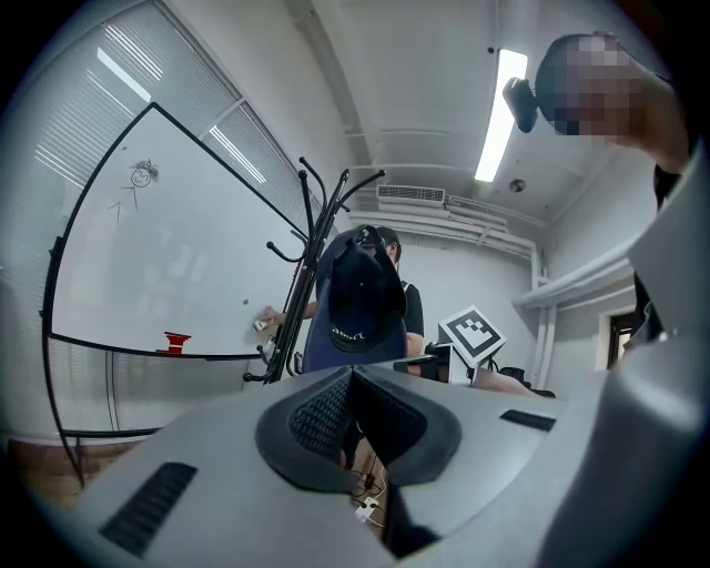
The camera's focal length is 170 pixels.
Depth reading at the spot at pixel 282,281?
Answer:
Estimated at 102.6 cm.
Measure how much further back the spot at pixel 222,235 is relative to the spot at pixel 464,340.
Answer:
46.8 cm.
Is the spot at pixel 472,208 farther from the camera than the spot at pixel 320,246?
Answer:
yes
Depth of the spot at pixel 430,162 from the viewer?
Answer:
175.3 cm or so.
